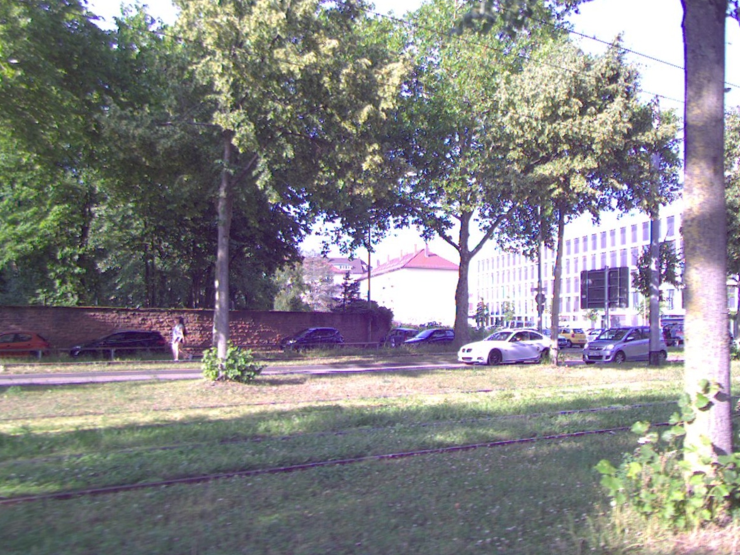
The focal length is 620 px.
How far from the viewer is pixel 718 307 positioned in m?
3.85

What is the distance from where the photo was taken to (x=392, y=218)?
35567mm

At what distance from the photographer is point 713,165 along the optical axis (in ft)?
12.7

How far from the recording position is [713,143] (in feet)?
12.7

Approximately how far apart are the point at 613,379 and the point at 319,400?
761 cm

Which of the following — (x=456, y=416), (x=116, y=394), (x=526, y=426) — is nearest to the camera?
(x=526, y=426)

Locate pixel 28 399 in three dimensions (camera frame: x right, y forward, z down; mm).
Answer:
(-5912, 10796, 2030)

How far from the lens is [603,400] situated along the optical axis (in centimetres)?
1078

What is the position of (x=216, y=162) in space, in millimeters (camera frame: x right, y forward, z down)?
(-3301, 13601, -2381)

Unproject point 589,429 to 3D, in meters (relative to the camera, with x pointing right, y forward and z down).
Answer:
(2.79, 7.74, 1.86)

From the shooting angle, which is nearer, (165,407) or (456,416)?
(456,416)

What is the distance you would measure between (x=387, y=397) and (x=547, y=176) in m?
9.57

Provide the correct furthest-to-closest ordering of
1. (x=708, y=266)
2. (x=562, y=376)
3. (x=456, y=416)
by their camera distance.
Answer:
(x=562, y=376) > (x=456, y=416) > (x=708, y=266)

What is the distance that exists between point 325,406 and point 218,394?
2876mm

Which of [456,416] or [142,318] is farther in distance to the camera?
[142,318]

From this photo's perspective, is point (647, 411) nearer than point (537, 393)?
Yes

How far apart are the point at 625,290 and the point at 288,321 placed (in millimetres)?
20310

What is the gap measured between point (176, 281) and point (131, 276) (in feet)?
10.3

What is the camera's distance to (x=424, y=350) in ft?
90.5

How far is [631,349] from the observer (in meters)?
23.2

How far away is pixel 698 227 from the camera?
3.88 metres

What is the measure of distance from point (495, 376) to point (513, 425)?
7.40 meters

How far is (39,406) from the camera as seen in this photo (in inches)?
388
